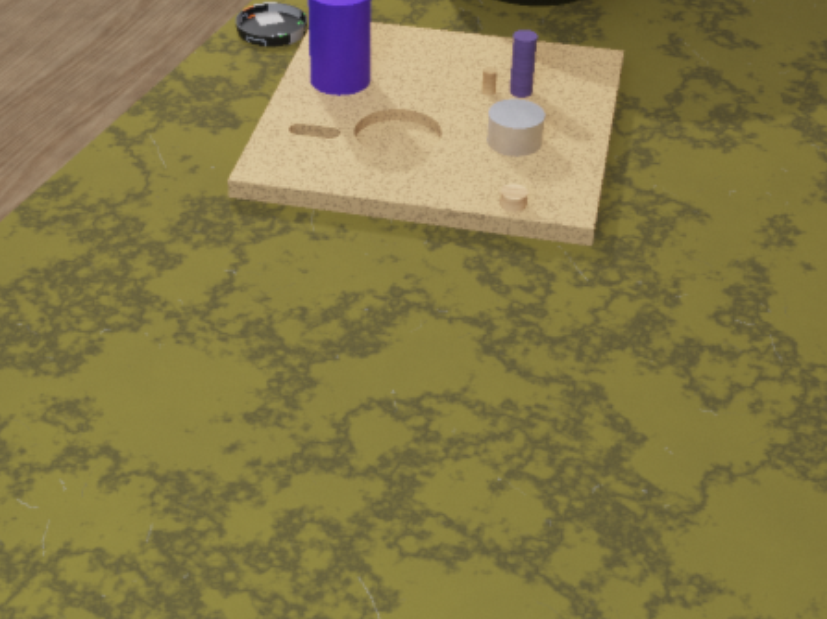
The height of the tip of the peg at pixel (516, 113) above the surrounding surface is 20mm.
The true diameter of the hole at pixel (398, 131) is 54mm.
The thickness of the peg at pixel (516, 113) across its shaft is 34mm.
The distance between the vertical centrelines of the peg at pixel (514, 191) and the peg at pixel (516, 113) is 68mm.
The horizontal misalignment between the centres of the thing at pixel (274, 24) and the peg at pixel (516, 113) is 227mm.
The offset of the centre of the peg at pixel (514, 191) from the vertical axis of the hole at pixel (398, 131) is 101mm.
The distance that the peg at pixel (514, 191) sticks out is 9mm.
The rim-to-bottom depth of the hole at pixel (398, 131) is 8mm.
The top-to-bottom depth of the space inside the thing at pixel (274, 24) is 6mm.
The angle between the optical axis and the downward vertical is 51 deg.
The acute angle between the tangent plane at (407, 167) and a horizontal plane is 0 deg.
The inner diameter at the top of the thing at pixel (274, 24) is 48mm.
